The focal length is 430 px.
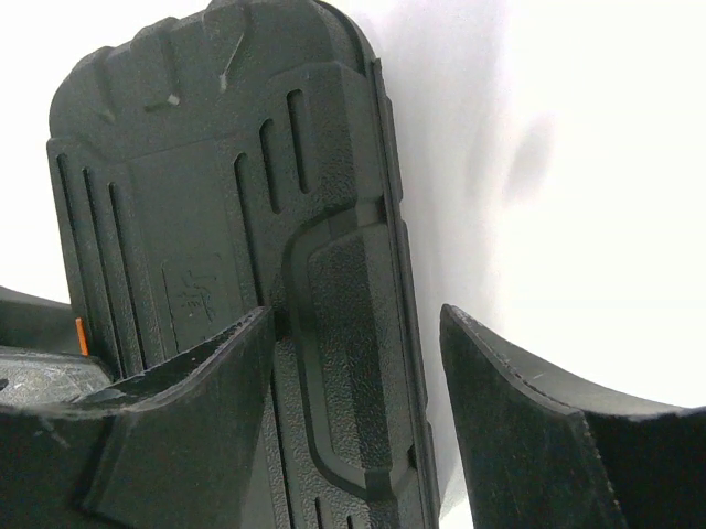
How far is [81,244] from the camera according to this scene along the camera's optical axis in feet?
0.634

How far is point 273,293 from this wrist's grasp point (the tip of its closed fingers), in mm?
30

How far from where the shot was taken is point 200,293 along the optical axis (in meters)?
0.168

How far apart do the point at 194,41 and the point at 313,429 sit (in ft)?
0.473

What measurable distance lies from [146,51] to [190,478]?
6.02 inches

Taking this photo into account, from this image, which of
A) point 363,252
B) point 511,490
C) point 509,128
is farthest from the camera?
point 509,128

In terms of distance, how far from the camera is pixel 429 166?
0.184m

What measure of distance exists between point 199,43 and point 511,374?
0.149 meters

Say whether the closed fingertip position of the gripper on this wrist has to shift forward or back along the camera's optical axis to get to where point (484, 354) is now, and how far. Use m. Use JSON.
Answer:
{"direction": "back", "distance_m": 0.051}

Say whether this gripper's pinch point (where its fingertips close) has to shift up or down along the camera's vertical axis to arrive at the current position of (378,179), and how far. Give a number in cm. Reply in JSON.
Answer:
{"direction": "up", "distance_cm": 4.7}

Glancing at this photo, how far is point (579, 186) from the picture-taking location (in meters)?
0.163

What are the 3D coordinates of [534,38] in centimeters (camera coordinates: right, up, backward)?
(6.7, 8.7, -16.2)

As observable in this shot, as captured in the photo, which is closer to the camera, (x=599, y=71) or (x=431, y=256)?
(x=599, y=71)

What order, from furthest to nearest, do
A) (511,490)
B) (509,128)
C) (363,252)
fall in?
(509,128) > (363,252) > (511,490)

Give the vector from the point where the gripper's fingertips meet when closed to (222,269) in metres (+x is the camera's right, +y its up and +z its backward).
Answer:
(-0.050, 0.016, -0.013)

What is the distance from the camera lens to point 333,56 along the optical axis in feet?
0.451

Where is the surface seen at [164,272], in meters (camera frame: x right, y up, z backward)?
(-0.078, -0.002, -0.174)

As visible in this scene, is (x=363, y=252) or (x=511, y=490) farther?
(x=363, y=252)

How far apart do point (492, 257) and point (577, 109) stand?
0.064 meters

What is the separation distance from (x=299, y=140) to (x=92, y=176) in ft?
0.338

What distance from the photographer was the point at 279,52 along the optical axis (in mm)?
142

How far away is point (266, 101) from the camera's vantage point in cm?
14.5

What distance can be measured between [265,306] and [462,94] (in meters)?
0.115

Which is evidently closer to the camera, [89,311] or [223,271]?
[223,271]

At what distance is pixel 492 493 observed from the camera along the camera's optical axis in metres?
0.092

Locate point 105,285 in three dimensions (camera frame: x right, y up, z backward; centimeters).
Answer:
(-11.2, -0.8, -18.9)

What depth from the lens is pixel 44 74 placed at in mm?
266
